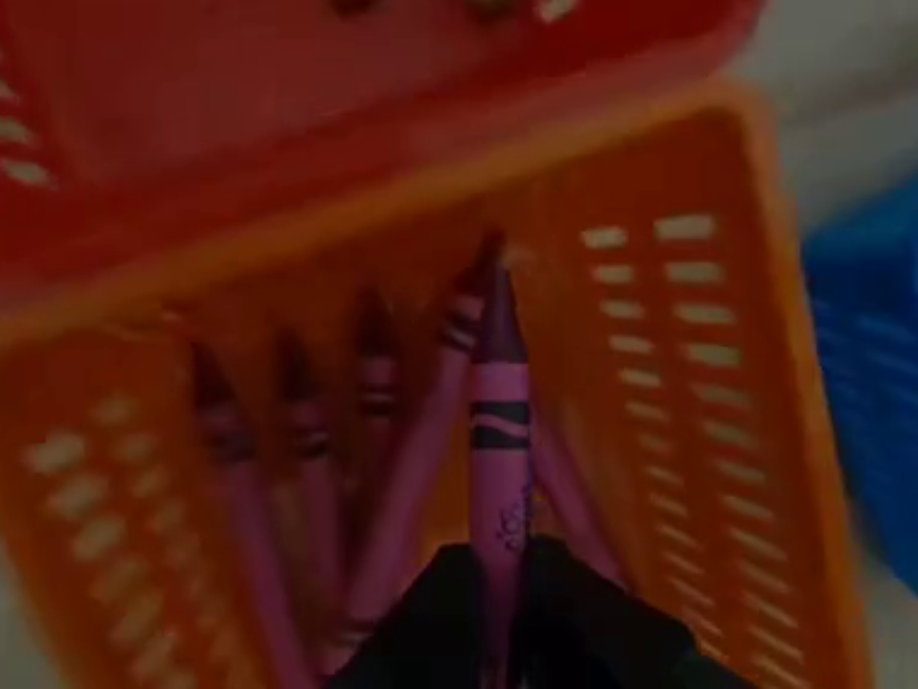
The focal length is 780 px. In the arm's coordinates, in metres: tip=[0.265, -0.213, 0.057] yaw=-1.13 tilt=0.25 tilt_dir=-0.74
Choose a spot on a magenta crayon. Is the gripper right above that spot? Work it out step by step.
Magenta crayon: pixel (495, 458)
Where the gripper would land: (438, 482)
Offset right in the picture ≈ -0.005 m, after correcting for the viewing angle (in raw pixels, the point is right of the landing spot)
Offset up in the picture ≈ 0.020 m
Picture right, in the arm's axes = (cos(yaw), sin(yaw)) = (cos(-1.13), sin(-1.13)) = (0.427, -0.904)
Picture up, in the arm's axes = (-sin(yaw), cos(yaw)) = (0.904, 0.427)
Move = offset right × picture right + offset up × picture up = -0.005 × (0.427, -0.904) + 0.020 × (0.904, 0.427) = (0.016, 0.013) m
Goal = tip + move = (0.265, -0.213) + (0.016, 0.013) = (0.281, -0.200) m
Length of the move = √(0.016² + 0.013²) = 0.021 m
Lined up (within 0.02 m)? 0.021 ≥ 0.02, so no
